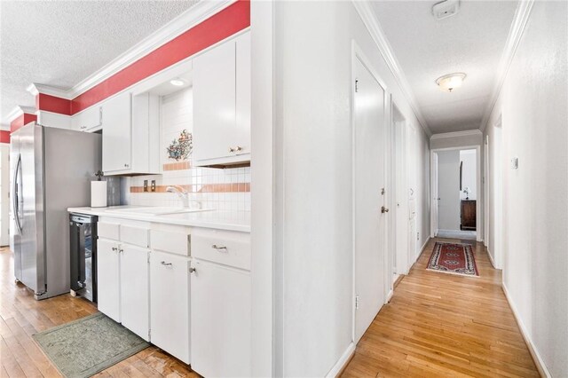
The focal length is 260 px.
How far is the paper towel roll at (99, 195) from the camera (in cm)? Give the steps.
Edges: (99, 180), (99, 207)
Actual size ≈ 30.6 cm
Size in pixels = 207 - 180 = 27 px
Depth = focal length × actual size / size in pixels = 260 × 30.6 / 27 = 294.7 cm
